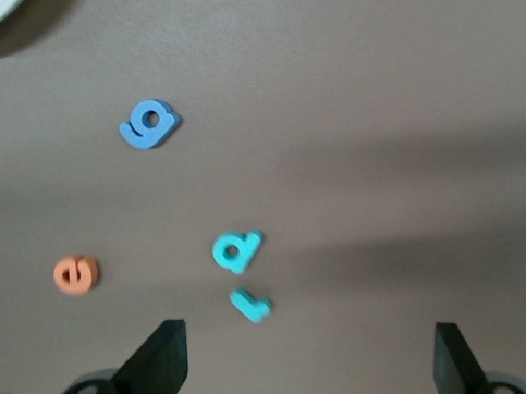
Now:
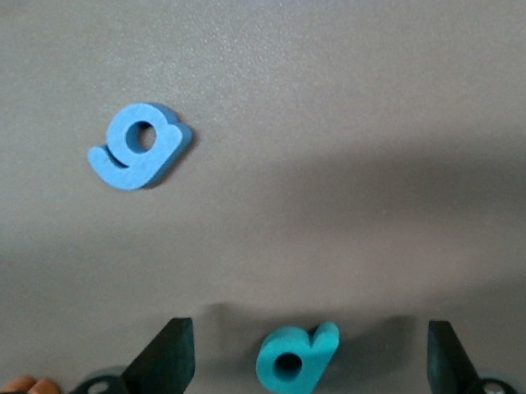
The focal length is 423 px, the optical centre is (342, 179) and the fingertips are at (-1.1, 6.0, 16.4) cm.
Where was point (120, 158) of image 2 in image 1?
[138, 130]
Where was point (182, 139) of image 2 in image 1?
[174, 122]
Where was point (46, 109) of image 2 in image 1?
[94, 98]
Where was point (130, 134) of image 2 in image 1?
[144, 117]
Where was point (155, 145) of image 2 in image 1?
[158, 124]
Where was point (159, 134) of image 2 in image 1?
[161, 118]
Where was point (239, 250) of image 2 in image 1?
[205, 186]
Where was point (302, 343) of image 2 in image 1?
[239, 240]
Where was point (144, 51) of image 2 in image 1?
[153, 68]
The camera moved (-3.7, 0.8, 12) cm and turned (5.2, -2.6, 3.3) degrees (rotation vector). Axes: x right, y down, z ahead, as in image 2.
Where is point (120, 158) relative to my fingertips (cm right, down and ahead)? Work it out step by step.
In image 1: (138, 130)
Lens distortion: small
With the camera's turn undone = (138, 130) rotated by (-5.2, 2.6, -3.3) degrees = (161, 180)
Parallax in x = 161 - 120 = 41 px
Pixels from centre = 161 - 342 = -181 px
Depth = (focal length * move right - pixels from centre * move ahead) / parallax = (423 * (-3.7) - (-181) * 12) / 41 = (-1565.1 - (-2172)) / 41 = 606.9 / 41 = 14.8 cm
Right of the camera = (x - centre x) * depth / focal length = (120 - 342) * 14.8 / 423 = -7.8 cm
Down from the camera = (y - centre y) * depth / focal length = (158 - 179) * 14.8 / 423 = -0.7 cm
Offset = (right, down, depth) - fingertips = (-7.8, -0.7, 14.8) - (-1.1, 6.0, 16.4) = (-6.7, -6.7, -1.6) cm
Would closing now pinch that exact spot? no
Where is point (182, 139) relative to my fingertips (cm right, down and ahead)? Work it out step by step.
In image 1: (174, 122)
Lens distortion: small
With the camera's turn undone = (174, 122) rotated by (-5.2, 2.6, -3.3) degrees = (195, 170)
Parallax in y = 170 - 139 = 31 px
Pixels from centre = 170 - 179 = -9 px
Depth = (focal length * move down - pixels from centre * move ahead) / parallax = (423 * 0.8 - (-9) * 12) / 31 = (338.4 - (-108)) / 31 = 446.4 / 31 = 14.4 cm
Right of the camera = (x - centre x) * depth / focal length = (182 - 342) * 14.4 / 423 = -5.4 cm
Down from the camera = (y - centre y) * depth / focal length = (139 - 179) * 14.4 / 423 = -1.4 cm
Offset = (right, down, depth) - fingertips = (-5.4, -1.4, 14.4) - (-1.1, 6.0, 16.4) = (-4.3, -7.4, -2.0) cm
Would closing now pinch that exact spot? no
